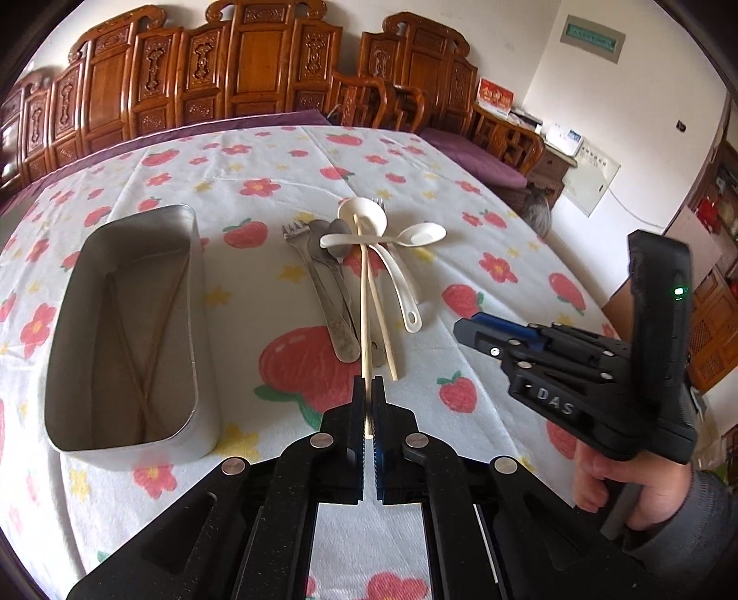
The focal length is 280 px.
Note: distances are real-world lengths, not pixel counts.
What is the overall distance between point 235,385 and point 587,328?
42.5 centimetres

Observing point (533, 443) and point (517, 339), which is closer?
point (517, 339)

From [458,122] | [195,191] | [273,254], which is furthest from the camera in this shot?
[458,122]

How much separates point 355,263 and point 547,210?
1.759 metres

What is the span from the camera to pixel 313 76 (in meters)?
0.889

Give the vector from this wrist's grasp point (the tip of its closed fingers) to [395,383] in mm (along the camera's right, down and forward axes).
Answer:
(20, 17, 77)

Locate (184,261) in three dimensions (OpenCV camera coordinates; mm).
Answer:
(-178, -50, 230)

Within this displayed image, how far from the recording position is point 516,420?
0.678ft

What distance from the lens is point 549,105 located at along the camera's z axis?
3.915 ft

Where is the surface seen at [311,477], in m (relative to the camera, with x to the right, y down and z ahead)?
(-0.015, 0.043, 0.066)

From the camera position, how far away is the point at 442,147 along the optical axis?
0.918m

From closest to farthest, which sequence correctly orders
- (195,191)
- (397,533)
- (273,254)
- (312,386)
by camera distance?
(397,533) < (312,386) < (273,254) < (195,191)

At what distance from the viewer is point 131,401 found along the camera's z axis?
0.145m

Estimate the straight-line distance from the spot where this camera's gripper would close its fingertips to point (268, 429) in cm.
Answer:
8.4

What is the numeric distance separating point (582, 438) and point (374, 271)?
0.229 metres

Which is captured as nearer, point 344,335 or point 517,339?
point 517,339

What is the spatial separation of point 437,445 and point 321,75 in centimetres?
136.9

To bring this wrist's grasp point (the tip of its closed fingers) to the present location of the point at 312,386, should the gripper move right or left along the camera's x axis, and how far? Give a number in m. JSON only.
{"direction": "left", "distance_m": 0.040}

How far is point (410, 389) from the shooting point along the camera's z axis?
0.680 feet

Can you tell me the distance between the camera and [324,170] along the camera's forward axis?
1.314ft

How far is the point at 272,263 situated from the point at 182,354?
0.396ft

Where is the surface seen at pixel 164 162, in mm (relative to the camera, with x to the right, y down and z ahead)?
(-364, -271, 355)

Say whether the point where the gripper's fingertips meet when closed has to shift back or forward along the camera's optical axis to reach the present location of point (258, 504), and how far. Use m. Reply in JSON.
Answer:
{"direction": "back", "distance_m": 0.068}

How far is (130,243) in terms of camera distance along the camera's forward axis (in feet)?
0.653

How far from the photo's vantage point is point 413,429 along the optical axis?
0.294 ft

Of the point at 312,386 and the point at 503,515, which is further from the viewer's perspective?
the point at 312,386

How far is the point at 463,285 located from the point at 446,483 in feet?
0.856
